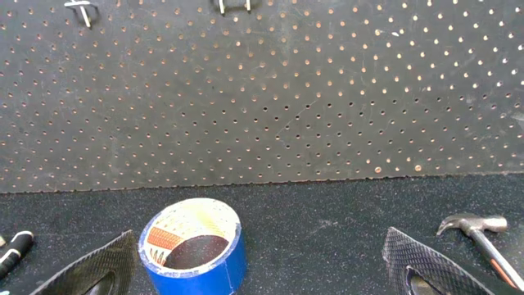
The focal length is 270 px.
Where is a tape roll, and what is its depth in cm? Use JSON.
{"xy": [191, 251], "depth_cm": 29.5}
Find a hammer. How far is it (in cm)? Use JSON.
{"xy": [467, 221], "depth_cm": 27.3}
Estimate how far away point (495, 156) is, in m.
0.338
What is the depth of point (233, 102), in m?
0.333
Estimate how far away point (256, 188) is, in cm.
37.2
